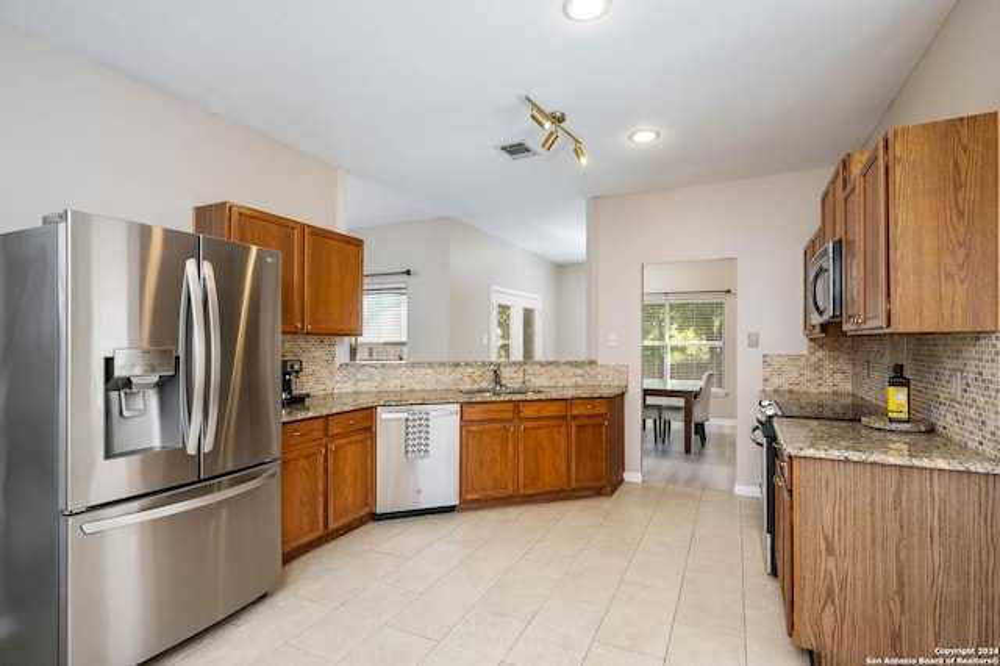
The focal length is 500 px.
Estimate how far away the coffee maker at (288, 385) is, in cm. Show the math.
Endpoints: (293, 358), (295, 404)
Physical span ≈ 30.0 cm
Span in pixels = √((295 - 293)² + (404 - 358)²) = 46 px
Depth = focal length · physical span / span in pixels = 500 · 30.0 / 46 = 326.1 cm
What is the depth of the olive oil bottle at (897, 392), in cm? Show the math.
Endpoints: (898, 363), (898, 422)
Physical span ≈ 26.7 cm
Span in pixels = 422 - 363 = 59 px
Depth = focal length · physical span / span in pixels = 500 · 26.7 / 59 = 226.3 cm
